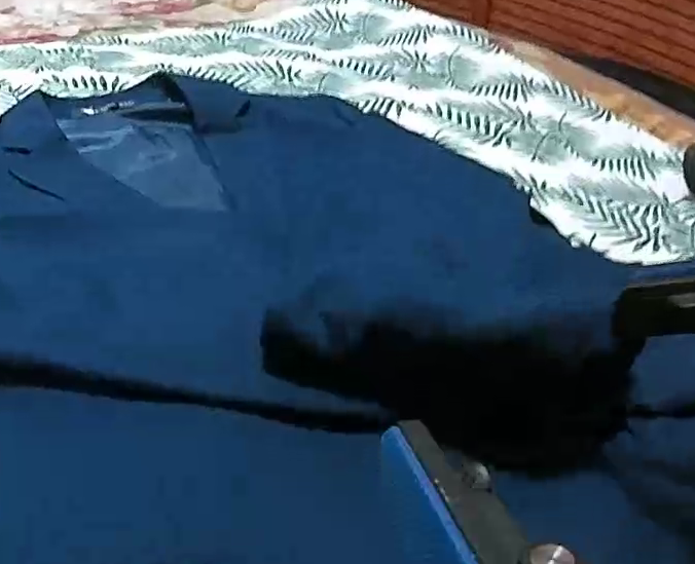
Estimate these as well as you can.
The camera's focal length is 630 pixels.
### Along the viewing direction, how far away is the spot at pixel (515, 504)? I need it in meters.
0.222

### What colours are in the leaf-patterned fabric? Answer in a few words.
White and green

### Pick the farther one: the navy blue suit jacket @ (158, 302) or the spot @ (456, 364).
navy blue suit jacket

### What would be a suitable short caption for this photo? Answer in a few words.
Gripper over a blue jacket

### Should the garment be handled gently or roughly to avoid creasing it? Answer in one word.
Gently

### Find the depth of the spot at pixel (674, 414). I need it in meters.
0.275

